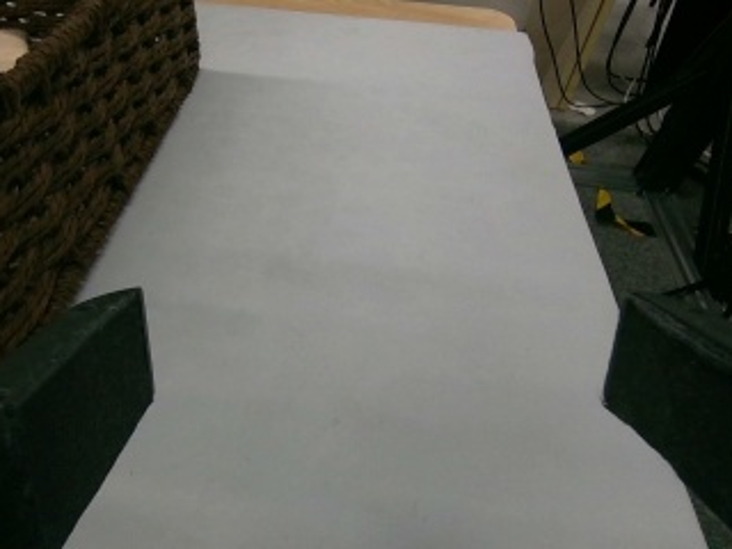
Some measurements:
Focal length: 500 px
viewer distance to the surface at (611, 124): 111 cm
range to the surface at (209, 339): 18 cm
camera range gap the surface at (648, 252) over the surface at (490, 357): 101 cm
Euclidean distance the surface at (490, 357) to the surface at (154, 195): 17 cm
